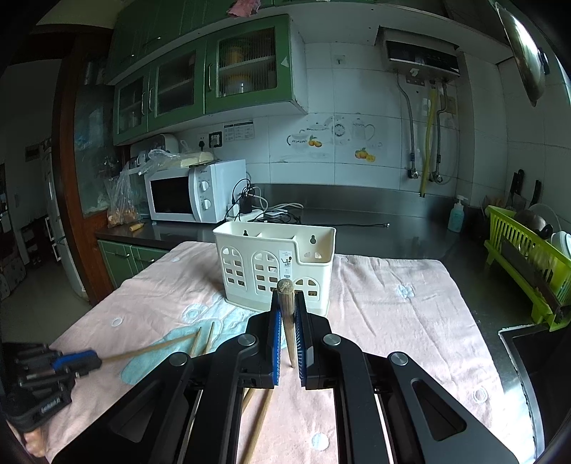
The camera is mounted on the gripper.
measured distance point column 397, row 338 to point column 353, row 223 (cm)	62.3
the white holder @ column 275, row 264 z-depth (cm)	33.1
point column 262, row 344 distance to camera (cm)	7.5
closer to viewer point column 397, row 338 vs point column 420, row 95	point column 397, row 338
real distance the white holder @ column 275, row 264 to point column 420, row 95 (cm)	107.1
